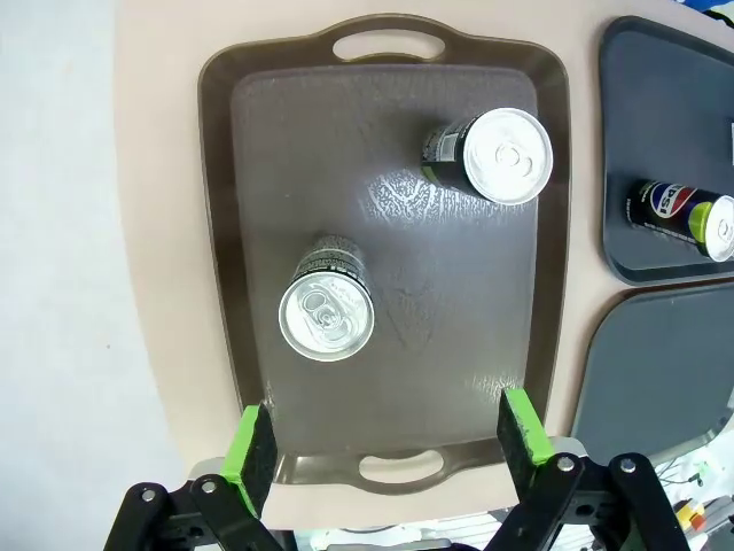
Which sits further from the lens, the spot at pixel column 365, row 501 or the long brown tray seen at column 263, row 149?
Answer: That would be the spot at pixel column 365, row 501.
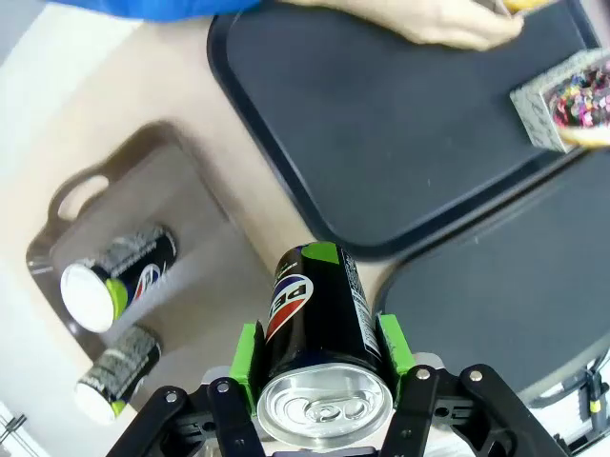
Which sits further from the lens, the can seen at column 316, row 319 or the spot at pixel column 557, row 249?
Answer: That would be the spot at pixel column 557, row 249.
